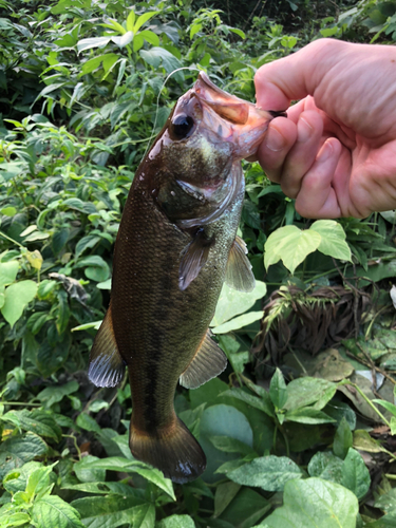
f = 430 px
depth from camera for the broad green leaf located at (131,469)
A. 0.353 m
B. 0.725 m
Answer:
A.
